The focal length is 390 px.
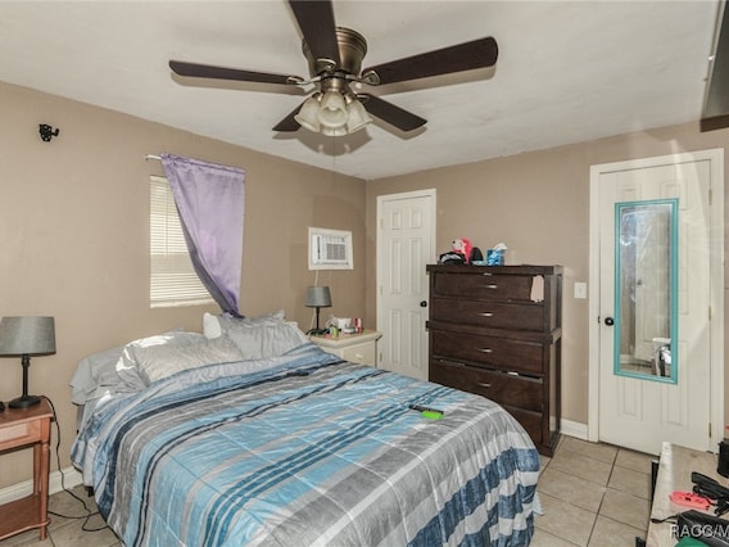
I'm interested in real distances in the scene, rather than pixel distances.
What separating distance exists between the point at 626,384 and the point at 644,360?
0.24 metres

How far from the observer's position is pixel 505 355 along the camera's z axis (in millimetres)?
3193

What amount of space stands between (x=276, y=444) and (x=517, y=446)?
129 cm

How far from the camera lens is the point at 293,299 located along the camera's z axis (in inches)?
154

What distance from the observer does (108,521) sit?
1.88 m

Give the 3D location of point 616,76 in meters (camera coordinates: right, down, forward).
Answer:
(1.42, -1.11, 2.22)

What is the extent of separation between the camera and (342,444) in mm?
1661

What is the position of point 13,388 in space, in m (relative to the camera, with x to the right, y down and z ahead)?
(-2.13, 0.70, 2.28)

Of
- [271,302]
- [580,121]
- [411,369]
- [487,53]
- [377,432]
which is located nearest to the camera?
[487,53]

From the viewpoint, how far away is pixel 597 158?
3298 millimetres

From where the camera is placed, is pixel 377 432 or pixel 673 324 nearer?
pixel 377 432

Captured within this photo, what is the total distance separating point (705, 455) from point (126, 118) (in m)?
4.09

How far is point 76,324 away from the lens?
2510 millimetres

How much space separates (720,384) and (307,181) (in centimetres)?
383

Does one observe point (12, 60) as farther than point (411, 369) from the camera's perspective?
No

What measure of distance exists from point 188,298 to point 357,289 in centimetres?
210

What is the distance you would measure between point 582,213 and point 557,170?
0.45m

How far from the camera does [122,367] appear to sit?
236 cm

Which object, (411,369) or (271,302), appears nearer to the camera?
(271,302)

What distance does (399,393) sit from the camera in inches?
91.1

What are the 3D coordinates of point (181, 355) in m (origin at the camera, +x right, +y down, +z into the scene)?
(-1.17, 0.52, 2.43)

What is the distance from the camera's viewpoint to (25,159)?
231cm

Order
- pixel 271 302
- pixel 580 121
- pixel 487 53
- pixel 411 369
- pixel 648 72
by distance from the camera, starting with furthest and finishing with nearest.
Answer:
1. pixel 411 369
2. pixel 271 302
3. pixel 580 121
4. pixel 648 72
5. pixel 487 53
